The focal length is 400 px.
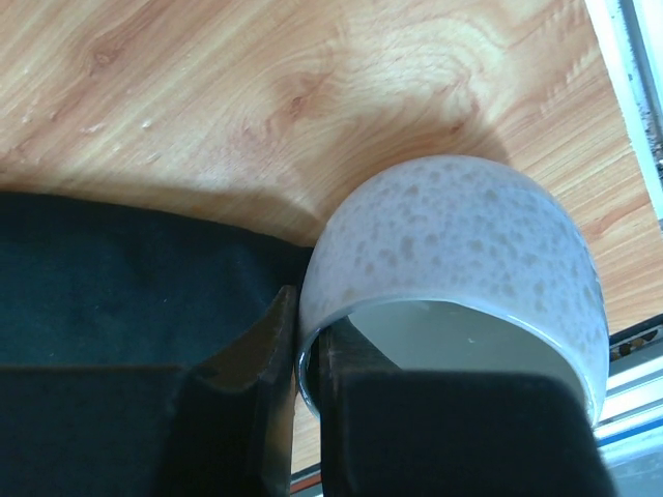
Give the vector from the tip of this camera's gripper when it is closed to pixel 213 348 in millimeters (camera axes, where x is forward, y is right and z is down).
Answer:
(29, -44, 26)

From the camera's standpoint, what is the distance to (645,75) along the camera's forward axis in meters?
0.161

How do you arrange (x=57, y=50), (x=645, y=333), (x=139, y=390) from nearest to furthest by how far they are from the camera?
(x=139, y=390) < (x=57, y=50) < (x=645, y=333)

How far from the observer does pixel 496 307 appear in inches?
3.54

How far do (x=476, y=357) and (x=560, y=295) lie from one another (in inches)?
2.37

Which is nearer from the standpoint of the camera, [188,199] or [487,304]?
[487,304]

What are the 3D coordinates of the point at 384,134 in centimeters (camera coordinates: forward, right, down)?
(16.1, 2.3, -4.5)

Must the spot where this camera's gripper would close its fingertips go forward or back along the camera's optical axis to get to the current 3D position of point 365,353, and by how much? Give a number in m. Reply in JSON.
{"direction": "back", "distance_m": 0.063}

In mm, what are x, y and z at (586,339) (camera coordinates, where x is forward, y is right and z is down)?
(98, 63, 23)

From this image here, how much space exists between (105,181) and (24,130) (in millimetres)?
33

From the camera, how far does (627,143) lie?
16.5 centimetres

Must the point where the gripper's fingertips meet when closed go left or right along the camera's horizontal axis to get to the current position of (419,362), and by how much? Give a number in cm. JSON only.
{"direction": "right", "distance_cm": 4.1}

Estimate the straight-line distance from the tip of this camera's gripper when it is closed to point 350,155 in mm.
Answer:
61

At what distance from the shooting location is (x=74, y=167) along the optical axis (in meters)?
0.164

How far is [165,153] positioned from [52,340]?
3.84 inches

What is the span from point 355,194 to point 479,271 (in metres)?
0.053

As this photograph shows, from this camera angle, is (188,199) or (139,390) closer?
(139,390)

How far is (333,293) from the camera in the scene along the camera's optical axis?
4.19 inches

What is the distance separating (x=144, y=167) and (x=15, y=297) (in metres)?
0.074

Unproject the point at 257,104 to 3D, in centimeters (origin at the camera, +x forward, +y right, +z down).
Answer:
(15.3, -2.7, -5.4)

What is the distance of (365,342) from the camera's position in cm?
9.5

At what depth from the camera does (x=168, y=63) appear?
14.5 centimetres

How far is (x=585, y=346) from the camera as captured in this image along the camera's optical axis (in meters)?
0.097

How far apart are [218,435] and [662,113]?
212 mm

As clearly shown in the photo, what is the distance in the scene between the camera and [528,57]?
0.482 feet

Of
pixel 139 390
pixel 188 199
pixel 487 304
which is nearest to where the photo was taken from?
pixel 139 390

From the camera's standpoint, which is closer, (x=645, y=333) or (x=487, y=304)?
(x=487, y=304)
